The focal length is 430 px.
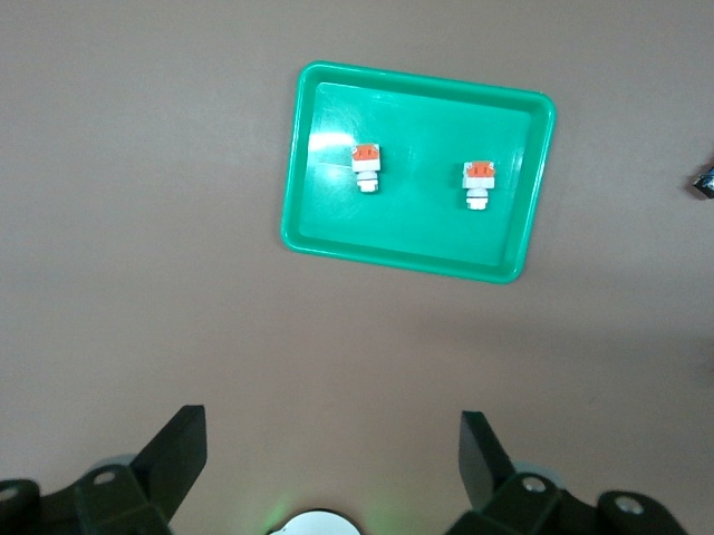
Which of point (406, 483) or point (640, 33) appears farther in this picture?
point (406, 483)

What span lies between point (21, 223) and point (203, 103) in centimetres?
33.7

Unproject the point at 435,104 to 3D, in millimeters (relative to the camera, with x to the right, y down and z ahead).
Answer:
(101, -227, 582)

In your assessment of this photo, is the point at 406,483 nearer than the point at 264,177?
No

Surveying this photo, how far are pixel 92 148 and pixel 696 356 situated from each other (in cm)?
92.8

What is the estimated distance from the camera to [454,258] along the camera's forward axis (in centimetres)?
61.9

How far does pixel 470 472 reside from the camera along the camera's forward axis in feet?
0.44

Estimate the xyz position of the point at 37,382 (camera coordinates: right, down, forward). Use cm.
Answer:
(-52.4, 18.0, 69.5)

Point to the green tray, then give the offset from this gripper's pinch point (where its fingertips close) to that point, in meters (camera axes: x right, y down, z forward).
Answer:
[424, 240], offset (0.101, -0.108, 0.453)

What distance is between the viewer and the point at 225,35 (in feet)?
1.90

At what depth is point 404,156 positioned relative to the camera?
0.60 m

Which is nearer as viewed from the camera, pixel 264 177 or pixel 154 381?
pixel 264 177

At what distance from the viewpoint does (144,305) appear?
0.66m

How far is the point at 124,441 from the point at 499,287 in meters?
0.65

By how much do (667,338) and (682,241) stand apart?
14.2 centimetres

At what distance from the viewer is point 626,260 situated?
605 millimetres

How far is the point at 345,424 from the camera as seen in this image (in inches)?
26.70

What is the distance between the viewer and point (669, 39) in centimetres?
54.9
